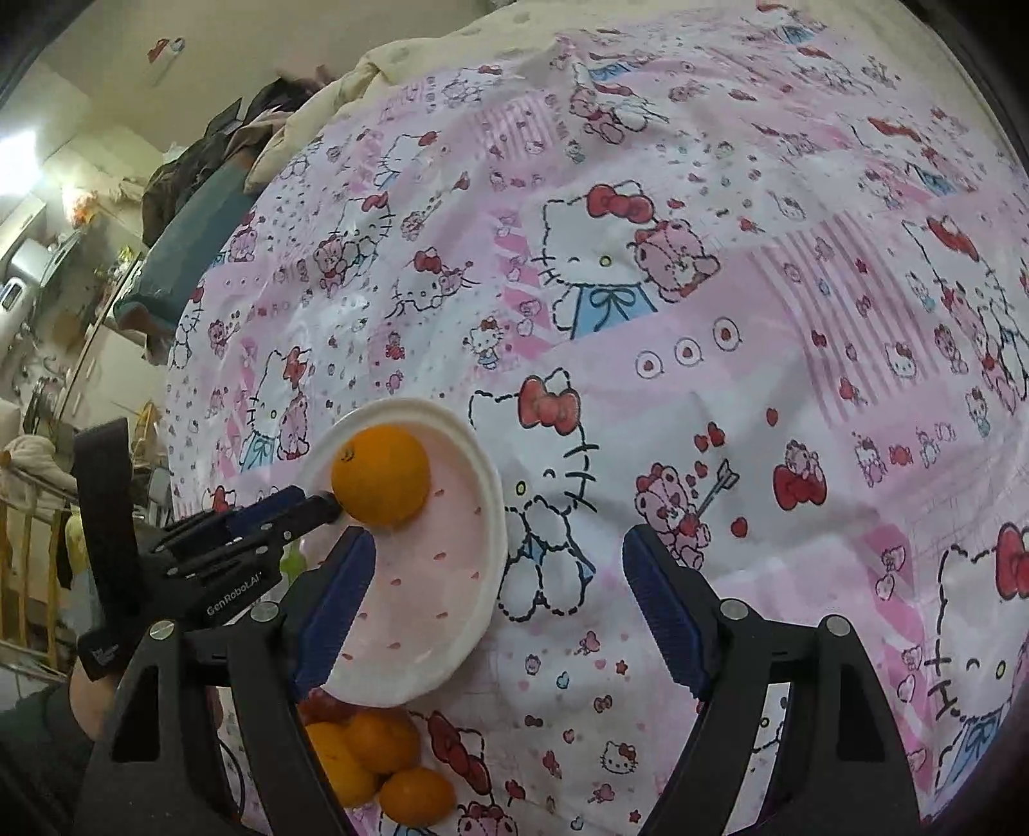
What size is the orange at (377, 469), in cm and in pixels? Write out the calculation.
Physical size ≈ 5.9 cm
Opposite edges: (354, 436), (410, 517)
Size in pixels = √((410 - 354)² + (517 - 436)²) = 98 px
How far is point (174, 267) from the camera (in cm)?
40.3
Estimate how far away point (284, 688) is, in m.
0.05
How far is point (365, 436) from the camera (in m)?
0.23
